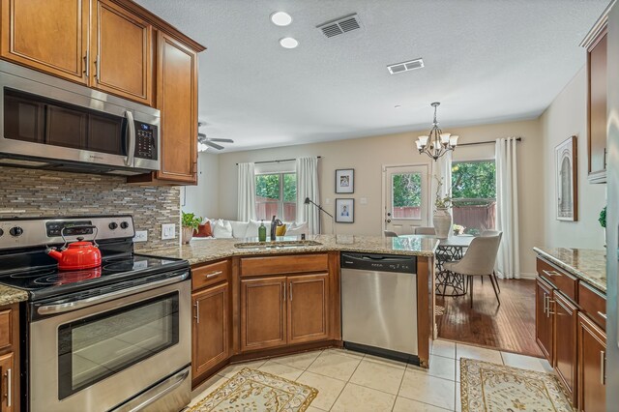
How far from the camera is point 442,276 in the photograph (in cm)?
458

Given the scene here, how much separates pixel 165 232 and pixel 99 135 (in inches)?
36.5

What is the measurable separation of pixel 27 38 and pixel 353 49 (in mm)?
2273

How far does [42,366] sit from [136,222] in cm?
114

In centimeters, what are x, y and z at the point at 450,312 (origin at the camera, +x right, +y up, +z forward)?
(156, -119, 340)

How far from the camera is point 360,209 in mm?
6199

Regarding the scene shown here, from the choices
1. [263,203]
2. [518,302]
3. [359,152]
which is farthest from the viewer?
[263,203]

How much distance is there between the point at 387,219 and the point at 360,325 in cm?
375

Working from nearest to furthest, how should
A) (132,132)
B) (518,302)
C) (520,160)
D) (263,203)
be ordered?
(132,132), (518,302), (520,160), (263,203)

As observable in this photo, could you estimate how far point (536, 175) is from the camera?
4832mm

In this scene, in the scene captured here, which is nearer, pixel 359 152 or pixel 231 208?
pixel 359 152

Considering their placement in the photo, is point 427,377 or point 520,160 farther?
point 520,160

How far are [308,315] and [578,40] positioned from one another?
10.7ft

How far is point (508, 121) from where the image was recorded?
4.96 metres

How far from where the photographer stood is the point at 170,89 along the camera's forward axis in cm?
209

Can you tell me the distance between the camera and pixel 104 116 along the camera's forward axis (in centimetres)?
168

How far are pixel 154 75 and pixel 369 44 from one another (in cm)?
179

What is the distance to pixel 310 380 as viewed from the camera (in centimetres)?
208

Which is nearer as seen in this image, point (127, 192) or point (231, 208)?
point (127, 192)

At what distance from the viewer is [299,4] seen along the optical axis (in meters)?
2.16

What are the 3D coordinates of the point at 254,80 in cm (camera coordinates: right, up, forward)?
(-62, 142, 348)

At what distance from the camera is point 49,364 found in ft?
3.92

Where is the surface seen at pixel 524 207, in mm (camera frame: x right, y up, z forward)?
(3452, -23, 4914)
